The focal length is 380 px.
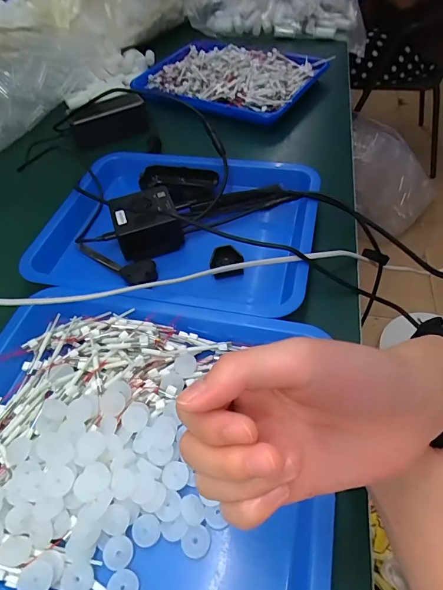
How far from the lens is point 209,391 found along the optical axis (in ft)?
0.488

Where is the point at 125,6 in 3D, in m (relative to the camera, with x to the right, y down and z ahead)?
(-0.194, -0.586, 0.762)

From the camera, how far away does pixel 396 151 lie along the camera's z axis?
1.345 m

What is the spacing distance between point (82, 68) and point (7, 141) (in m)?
0.222

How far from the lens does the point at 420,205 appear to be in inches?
59.69

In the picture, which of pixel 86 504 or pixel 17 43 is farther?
pixel 17 43

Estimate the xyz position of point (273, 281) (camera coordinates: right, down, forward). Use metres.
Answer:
(0.058, -0.015, 0.421)

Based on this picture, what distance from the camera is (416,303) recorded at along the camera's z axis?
119.0 cm

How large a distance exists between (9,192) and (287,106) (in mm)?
459

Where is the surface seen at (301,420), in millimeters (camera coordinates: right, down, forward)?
(39, 61, 182)

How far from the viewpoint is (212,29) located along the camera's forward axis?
862 mm

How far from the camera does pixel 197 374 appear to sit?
0.355 metres

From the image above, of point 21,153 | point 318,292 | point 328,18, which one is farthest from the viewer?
point 328,18

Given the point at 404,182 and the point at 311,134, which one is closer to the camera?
the point at 311,134

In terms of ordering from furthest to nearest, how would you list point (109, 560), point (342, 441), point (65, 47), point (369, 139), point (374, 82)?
1. point (374, 82)
2. point (369, 139)
3. point (65, 47)
4. point (109, 560)
5. point (342, 441)

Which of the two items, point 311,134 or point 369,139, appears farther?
point 369,139

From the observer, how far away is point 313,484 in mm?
174

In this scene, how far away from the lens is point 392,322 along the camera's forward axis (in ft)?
4.158

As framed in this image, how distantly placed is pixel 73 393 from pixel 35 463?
2.38 inches

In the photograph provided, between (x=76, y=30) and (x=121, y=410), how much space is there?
34.36 inches

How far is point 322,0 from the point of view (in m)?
0.844

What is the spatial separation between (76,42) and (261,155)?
0.411 meters

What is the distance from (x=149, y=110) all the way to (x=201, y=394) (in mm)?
635
